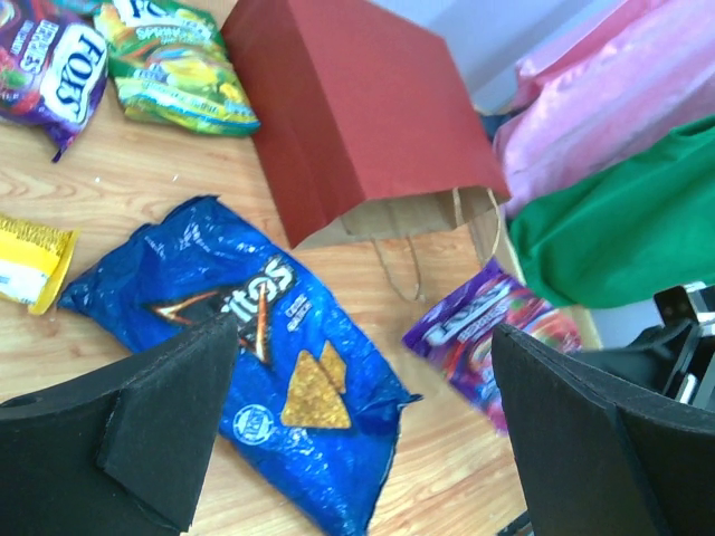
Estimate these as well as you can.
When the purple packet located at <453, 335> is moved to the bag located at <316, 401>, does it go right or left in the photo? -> Left.
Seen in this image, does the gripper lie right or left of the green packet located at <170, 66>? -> Right.
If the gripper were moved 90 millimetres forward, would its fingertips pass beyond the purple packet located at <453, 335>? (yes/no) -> No.
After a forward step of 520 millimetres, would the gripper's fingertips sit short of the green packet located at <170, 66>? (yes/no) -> No.
